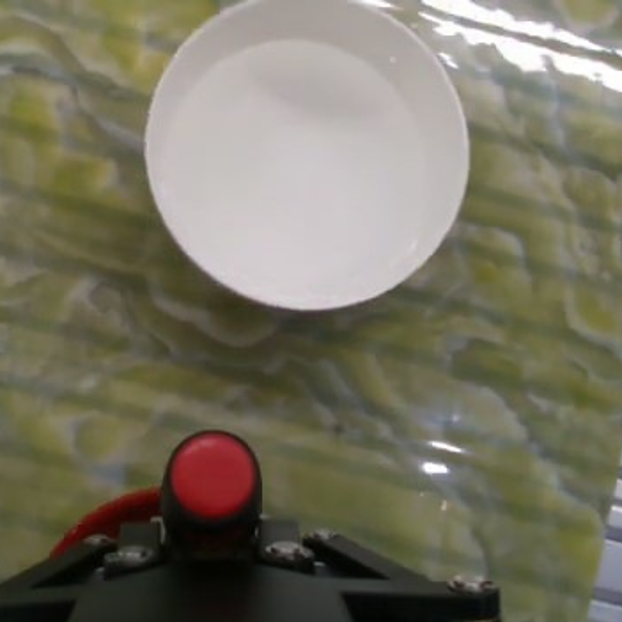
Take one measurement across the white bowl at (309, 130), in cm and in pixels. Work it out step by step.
True size ≈ 18.2 cm
Edges: (146, 155), (466, 155)
Size in pixels = 466 − 146 = 320 px
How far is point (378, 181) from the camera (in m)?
0.503
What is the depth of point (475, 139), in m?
0.539
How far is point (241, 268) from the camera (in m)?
0.488
